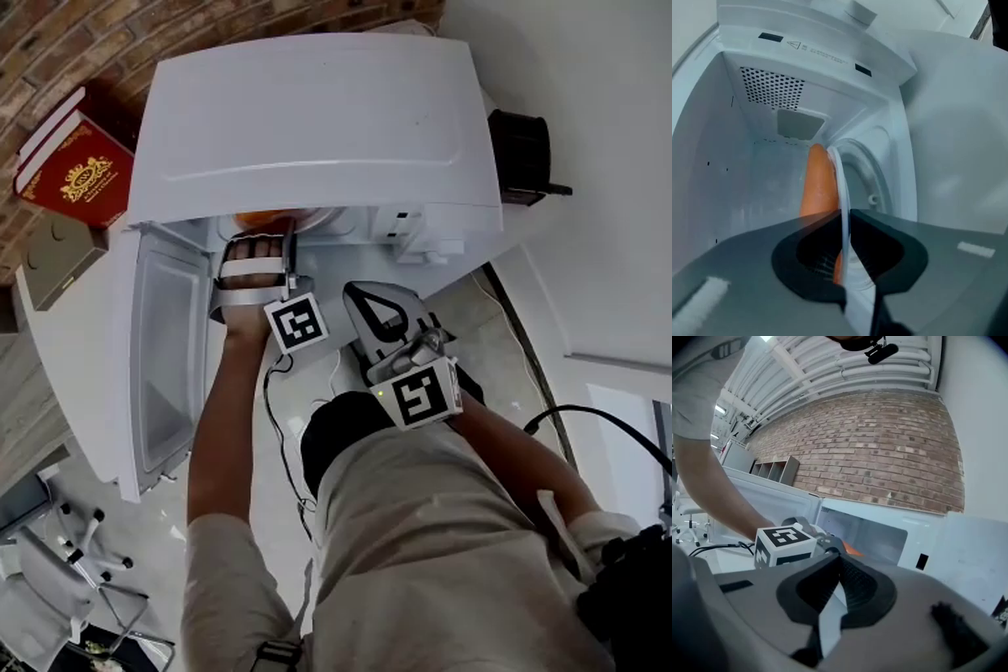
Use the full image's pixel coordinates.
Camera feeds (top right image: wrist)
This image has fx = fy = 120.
Prompt: Let me know the depth of the white plate at pixel [841, 189].
(a) 70 millimeters
(b) 44 millimeters
(c) 111 millimeters
(d) 177 millimeters
Response: c

Prompt: What distance separates the spot at [837, 206] from the white plate at pixel [841, 189]?
(a) 44 millimeters
(b) 71 millimeters
(c) 27 millimeters
(d) 17 millimeters
Response: d

Prompt: Find the distance between the spot at [839, 85] and the camera.
(a) 154 millimeters
(b) 105 millimeters
Response: b

Prompt: Depth to the spot at [865, 132], please.
(a) 147 millimeters
(b) 321 millimeters
Response: a

